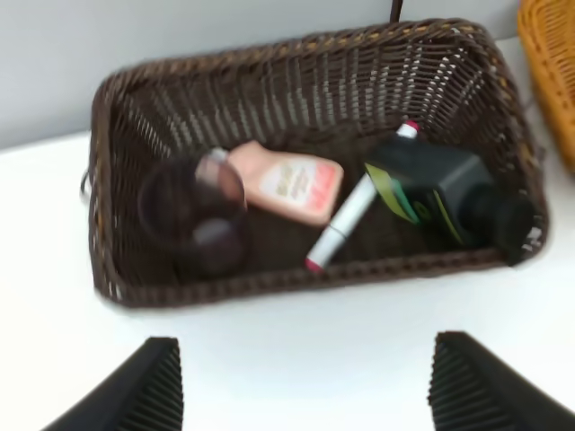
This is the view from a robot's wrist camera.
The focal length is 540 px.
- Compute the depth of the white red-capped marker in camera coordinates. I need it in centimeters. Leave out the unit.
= 43.1
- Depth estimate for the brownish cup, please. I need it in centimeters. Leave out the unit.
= 45.8
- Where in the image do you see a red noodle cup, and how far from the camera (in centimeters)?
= Red noodle cup not found
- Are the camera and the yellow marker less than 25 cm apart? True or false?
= Can't see any yellow marker
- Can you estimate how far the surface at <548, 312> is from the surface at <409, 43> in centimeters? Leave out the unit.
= 23.2
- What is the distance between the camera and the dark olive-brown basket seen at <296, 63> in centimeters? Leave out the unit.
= 41.4
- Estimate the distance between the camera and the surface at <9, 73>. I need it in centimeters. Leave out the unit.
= 44.9
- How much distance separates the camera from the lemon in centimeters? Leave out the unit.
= No lemon visible
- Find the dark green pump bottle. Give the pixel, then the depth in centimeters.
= <441, 192>, 34.0 cm
